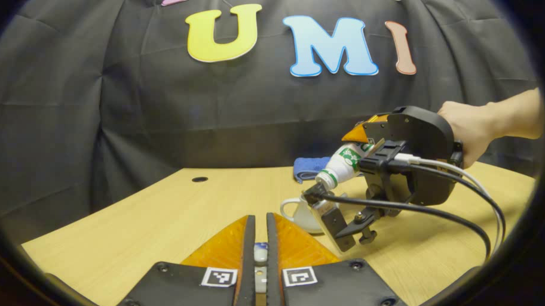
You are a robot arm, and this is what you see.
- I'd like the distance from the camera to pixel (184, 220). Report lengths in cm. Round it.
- About 36 cm from the camera.
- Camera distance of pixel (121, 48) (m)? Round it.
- The depth is 0.56 m.
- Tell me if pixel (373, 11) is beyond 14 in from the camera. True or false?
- true
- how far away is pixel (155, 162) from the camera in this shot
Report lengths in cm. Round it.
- 74 cm, roughly.
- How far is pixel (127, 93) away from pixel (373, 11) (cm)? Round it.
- I'd say 126 cm.
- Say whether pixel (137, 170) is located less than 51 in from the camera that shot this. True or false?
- true
